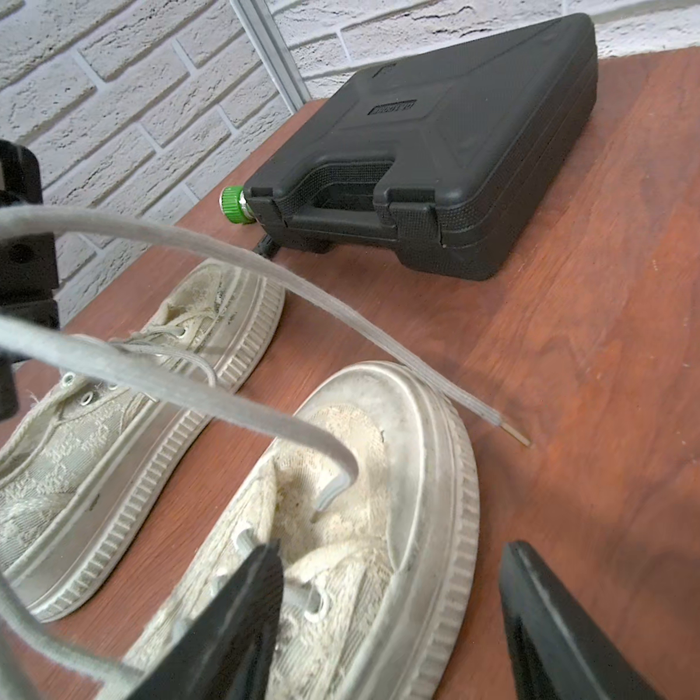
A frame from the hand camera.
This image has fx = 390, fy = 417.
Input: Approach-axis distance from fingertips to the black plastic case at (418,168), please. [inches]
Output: Around 7.0 inches
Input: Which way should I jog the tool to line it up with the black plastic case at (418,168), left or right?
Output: Right
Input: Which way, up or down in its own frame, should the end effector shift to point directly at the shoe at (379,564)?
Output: Down
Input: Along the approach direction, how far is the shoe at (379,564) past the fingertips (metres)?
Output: Around 0.019 metres
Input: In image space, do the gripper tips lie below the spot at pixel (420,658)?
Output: No
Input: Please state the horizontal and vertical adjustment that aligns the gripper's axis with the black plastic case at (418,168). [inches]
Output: Right 0.5 inches and up 2.8 inches
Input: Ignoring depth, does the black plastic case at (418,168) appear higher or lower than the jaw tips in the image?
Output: Higher
